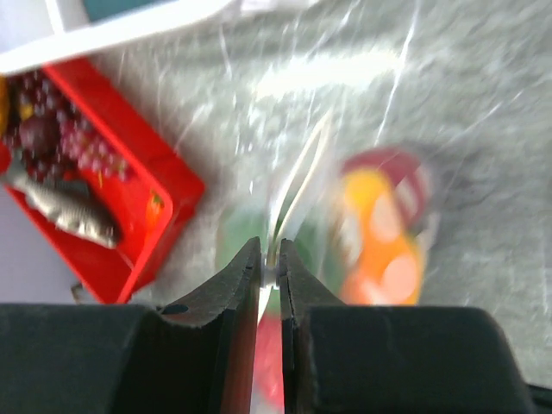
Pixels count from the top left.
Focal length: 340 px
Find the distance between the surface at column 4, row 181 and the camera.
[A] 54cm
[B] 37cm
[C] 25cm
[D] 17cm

A

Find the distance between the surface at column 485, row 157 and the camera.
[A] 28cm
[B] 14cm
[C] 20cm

A

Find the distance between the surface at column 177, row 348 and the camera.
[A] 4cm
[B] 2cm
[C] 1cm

A

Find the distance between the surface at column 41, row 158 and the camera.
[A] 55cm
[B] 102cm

A

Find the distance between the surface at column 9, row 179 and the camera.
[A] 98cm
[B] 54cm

B

